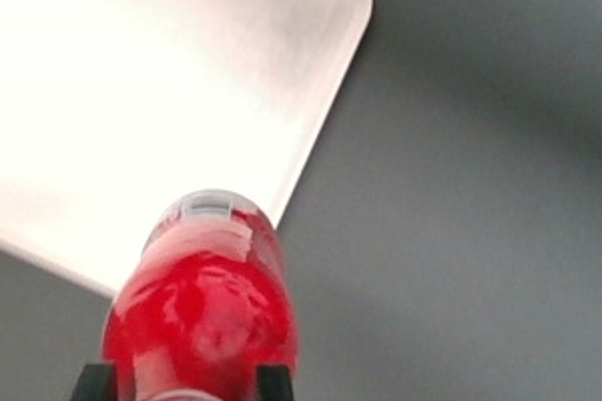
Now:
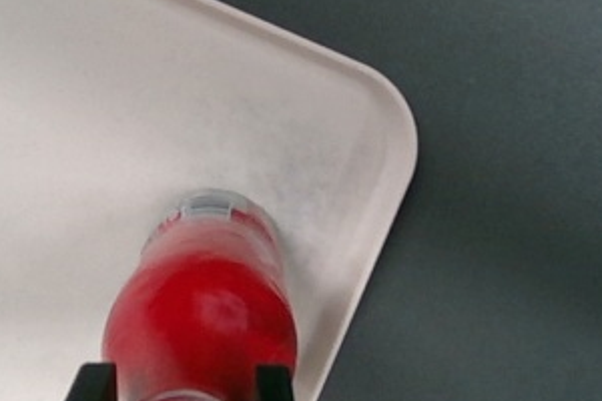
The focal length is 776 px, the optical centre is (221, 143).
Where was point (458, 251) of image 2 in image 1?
[397, 75]
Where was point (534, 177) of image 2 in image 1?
[446, 30]
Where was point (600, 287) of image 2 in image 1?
[485, 99]
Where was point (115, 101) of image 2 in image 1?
out of view
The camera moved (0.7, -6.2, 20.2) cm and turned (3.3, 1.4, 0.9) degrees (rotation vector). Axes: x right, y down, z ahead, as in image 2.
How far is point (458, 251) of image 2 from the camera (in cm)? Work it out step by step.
Same point in image 1: (397, 75)
Lens distortion: small
Corrected for the turn = (397, 75) rotated by (-3.3, -1.4, -0.9) degrees = (376, 118)
Disparity in y = 118 - 251 = -133 px
Pixels from centre = 118 - 143 = -25 px
Depth = (focal length * move down - pixels from centre * move ahead) / disparity = (776 * (-6.2) - (-25) * 20.2) / (-133) = (-4811.2 - (-505)) / (-133) = -4306.2 / (-133) = 32.4 cm
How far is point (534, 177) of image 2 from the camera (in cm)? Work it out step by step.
Same point in image 1: (446, 30)
Lens distortion: small
Corrected for the turn = (446, 30) rotated by (-3.3, -1.4, -0.9) degrees = (423, 73)
Disparity in x = 423 - 534 = -111 px
Pixels from centre = 423 - 221 = 202 px
Depth = (focal length * move right - pixels from centre * move ahead) / disparity = (776 * 0.7 - 202 * 20.2) / (-111) = (543.2 - 4080.4) / (-111) = -3537.2 / (-111) = 31.9 cm
